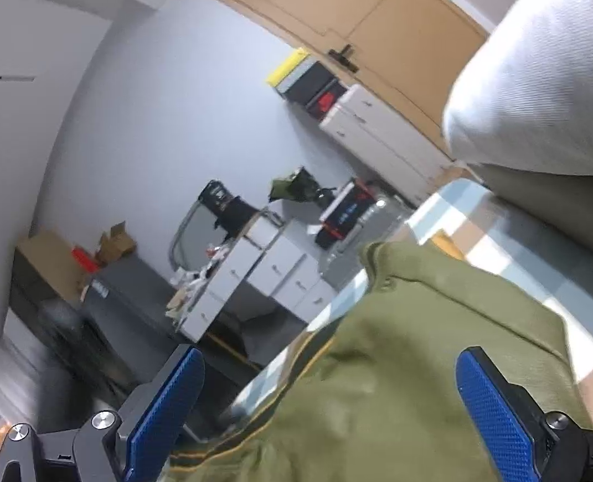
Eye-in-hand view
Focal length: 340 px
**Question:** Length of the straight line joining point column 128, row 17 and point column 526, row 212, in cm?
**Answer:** 270 cm.

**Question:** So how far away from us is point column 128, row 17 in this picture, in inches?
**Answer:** 74 in.

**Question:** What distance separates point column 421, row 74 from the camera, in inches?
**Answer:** 69 in.

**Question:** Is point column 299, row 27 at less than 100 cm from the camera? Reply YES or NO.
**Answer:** NO.

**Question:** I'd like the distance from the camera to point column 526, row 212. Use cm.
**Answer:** 23 cm.

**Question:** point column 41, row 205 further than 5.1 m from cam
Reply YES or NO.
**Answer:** NO.

